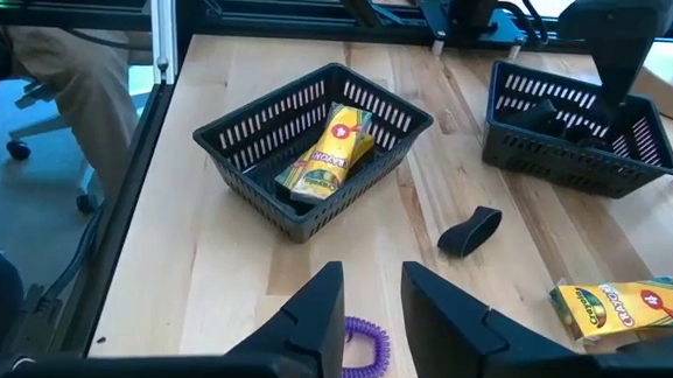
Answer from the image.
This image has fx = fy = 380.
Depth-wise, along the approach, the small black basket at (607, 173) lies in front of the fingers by 21 centimeters.
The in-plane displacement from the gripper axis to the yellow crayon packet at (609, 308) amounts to 17 centimeters to the right and 10 centimeters down.
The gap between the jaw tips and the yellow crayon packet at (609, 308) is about 23 centimeters.
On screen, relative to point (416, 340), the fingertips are higher.
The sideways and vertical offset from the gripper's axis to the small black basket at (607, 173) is 21 centimeters to the right and 3 centimeters down.
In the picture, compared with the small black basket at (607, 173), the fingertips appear lower.
